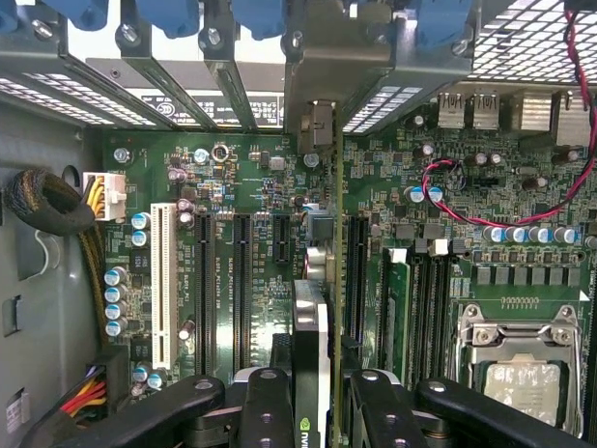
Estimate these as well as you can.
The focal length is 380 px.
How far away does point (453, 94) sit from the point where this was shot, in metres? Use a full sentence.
Seen from the camera, point (453, 94) lies at a depth of 0.186 meters.
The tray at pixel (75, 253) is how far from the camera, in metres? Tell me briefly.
I don't see any tray in this image.
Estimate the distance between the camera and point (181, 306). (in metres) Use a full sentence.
From the look of it, point (181, 306) is 0.205 meters from the camera.
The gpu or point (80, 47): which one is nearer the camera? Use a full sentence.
Of the gpu and point (80, 47), the shallower in depth is point (80, 47).
